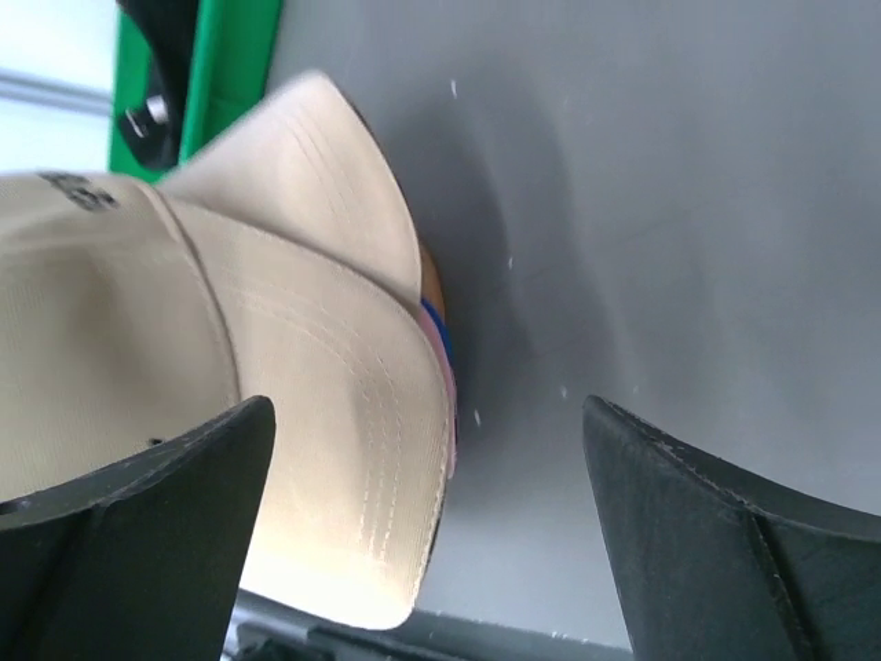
- Which half of the picture (left or right) would you mask so that the logo tan cap at [157, 309] disappears?
- left
- If the gripper shifted slightly right, as seen from its camera, would its distance to the logo tan cap at [157, 309] become larger or smaller?
- larger
